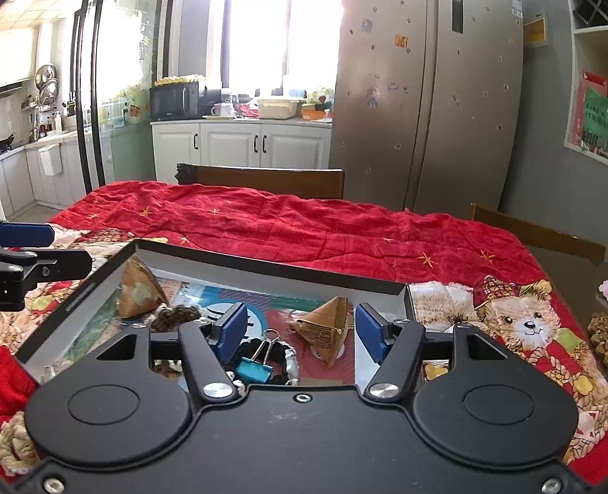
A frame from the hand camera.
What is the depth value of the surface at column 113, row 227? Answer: 40.8 centimetres
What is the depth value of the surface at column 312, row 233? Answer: 41.7 centimetres
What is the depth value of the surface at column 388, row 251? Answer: 39.1 centimetres
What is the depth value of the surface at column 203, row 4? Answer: 160.4 centimetres
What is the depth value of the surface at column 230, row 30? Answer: 179.2 centimetres
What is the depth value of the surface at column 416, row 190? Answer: 128.1 centimetres
